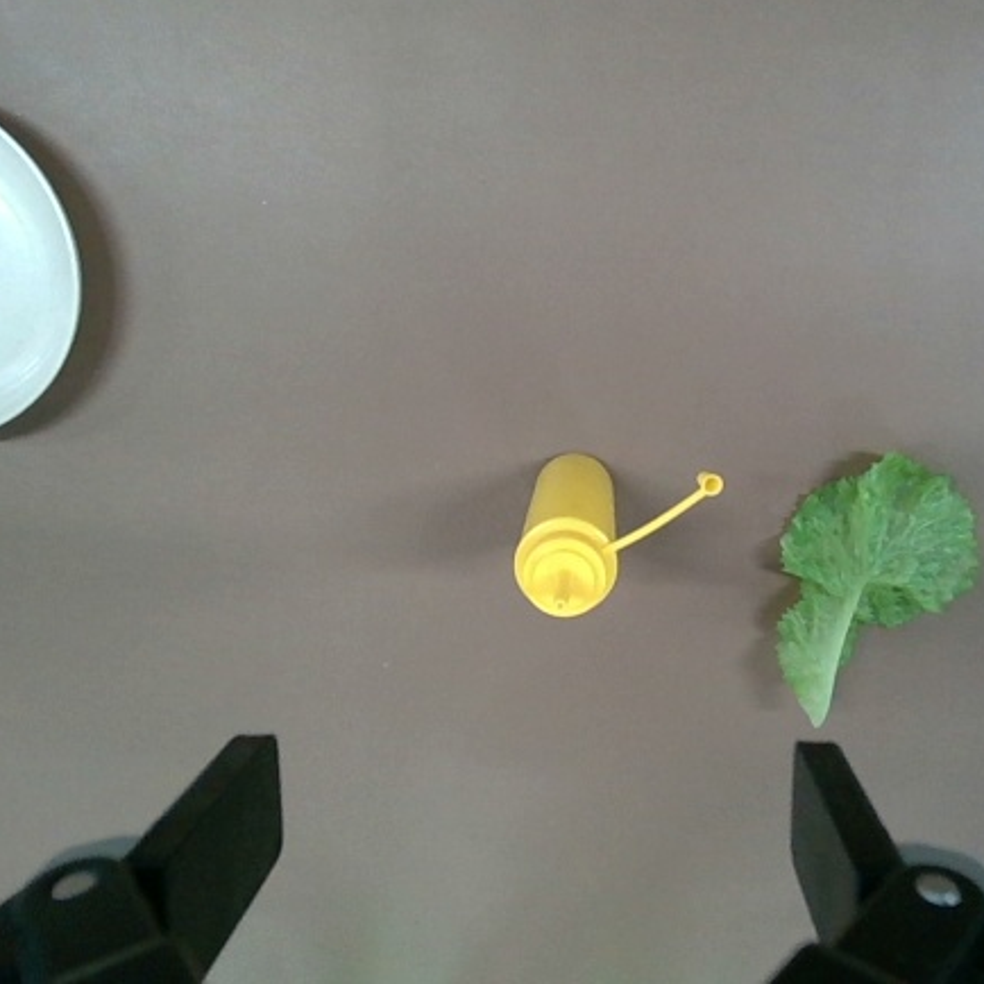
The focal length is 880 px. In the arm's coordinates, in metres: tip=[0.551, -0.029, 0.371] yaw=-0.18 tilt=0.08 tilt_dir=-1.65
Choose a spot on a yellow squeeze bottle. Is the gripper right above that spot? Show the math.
Yellow squeeze bottle: at (567, 547)
Going straight down, the gripper lands at: (572, 421)
Error right in the picture ≈ 0.000 m
Error up in the picture ≈ -0.033 m
Picture right, in the arm's axes = (cos(yaw), sin(yaw)) = (cos(-0.18), sin(-0.18)) = (0.984, -0.179)
Picture up, in the arm's axes = (-sin(yaw), cos(yaw)) = (0.179, 0.984)
Move = error right · picture right + error up · picture up = 0.000 · (0.984, -0.179) + (-0.033) · (0.179, 0.984) = (-0.006, -0.032) m
Target = tip + move = (0.551, -0.029) + (-0.006, -0.032) = (0.545, -0.061) m
Distance to move = √((-0.006)² + (-0.032)²) = 0.033 m
Lined up (within 0.02 m)? 0.033 ≥ 0.02, so no
